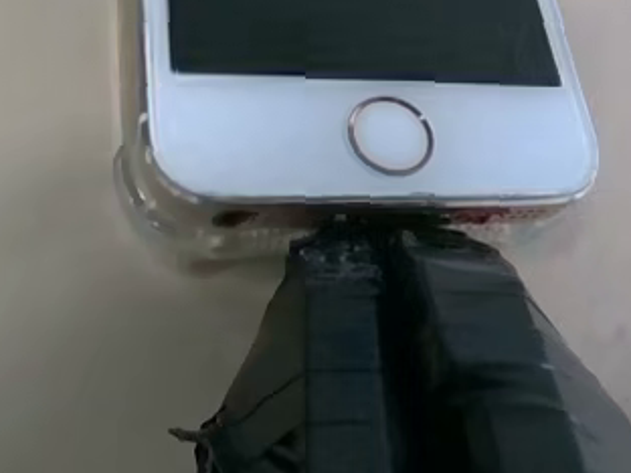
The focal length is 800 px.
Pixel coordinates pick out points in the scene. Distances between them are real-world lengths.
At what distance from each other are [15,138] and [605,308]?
0.081 metres

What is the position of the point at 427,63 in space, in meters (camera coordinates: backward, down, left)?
(-0.098, -0.022, -0.014)

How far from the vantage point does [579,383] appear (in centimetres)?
6.6

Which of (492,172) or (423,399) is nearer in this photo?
(423,399)

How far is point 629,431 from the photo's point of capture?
66mm

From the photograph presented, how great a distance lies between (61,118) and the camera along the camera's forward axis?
0.100 metres

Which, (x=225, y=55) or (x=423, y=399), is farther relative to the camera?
(x=225, y=55)

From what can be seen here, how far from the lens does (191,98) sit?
9.0cm

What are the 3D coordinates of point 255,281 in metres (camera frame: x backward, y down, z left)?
(-0.100, 0.005, 0.007)

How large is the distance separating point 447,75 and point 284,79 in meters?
0.021

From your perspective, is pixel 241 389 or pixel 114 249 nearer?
pixel 241 389

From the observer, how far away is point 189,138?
3.50 inches

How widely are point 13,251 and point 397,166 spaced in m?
0.046

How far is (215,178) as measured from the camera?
88mm

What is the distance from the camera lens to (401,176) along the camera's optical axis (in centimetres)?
9.2

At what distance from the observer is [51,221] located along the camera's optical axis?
96mm

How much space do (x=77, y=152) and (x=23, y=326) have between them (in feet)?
0.074

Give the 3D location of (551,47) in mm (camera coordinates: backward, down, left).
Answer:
(-104, -25, -31)

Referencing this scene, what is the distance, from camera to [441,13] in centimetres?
10.2

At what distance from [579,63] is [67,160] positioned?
78mm
